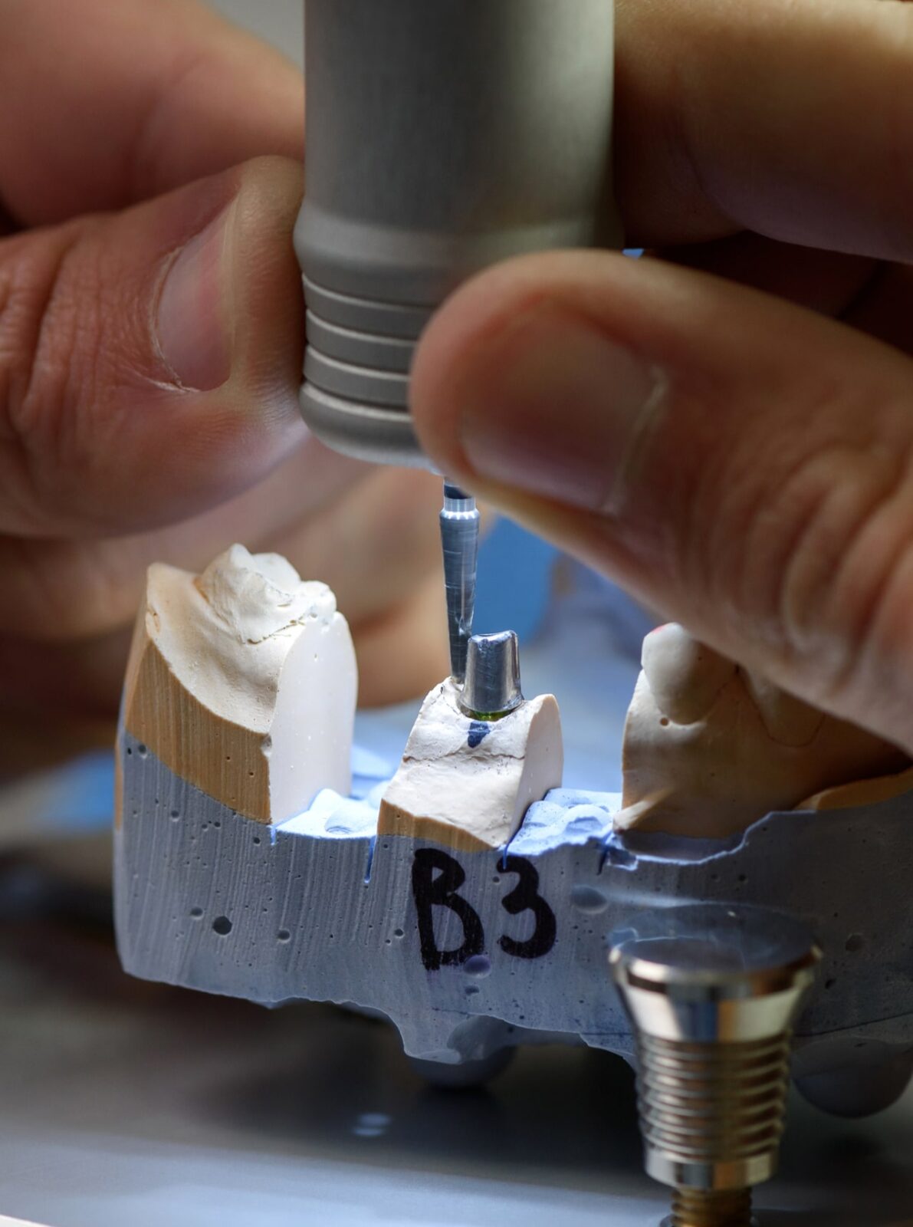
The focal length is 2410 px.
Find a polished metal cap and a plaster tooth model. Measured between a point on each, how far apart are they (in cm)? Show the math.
Polished metal cap: at (712, 1042), depth ≈ 13.6 cm
Plaster tooth model: at (244, 682), depth ≈ 16.0 cm
Gap across the image ≈ 3.4 cm
Depth gap = 16.0 − 13.6 = 2.4 cm
Total distance = √(gap across the image² + depth gap²) = √(3.4² + 2.4²) = 4.2 cm
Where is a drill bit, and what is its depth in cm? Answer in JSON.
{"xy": [461, 570], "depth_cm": 14.8}
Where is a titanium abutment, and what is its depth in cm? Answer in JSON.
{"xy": [492, 676], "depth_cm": 15.6}
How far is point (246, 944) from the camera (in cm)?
16.0
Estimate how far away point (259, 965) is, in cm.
16.0
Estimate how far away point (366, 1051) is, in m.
0.168
